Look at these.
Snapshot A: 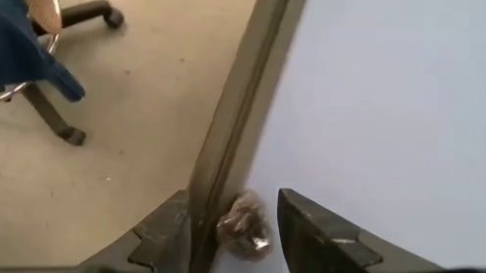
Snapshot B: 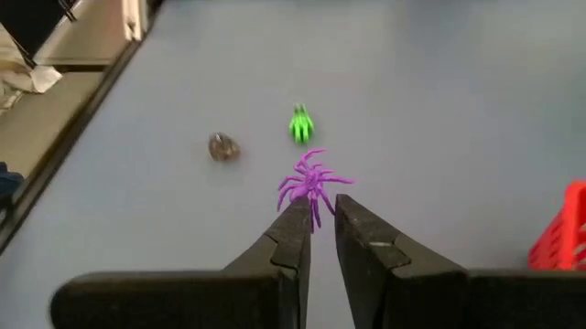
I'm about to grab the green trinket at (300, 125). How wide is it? ~0.020m
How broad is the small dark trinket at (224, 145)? ~0.024m
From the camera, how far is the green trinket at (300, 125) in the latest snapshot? ~0.242m
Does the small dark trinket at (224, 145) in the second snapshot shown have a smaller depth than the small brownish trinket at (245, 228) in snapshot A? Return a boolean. false
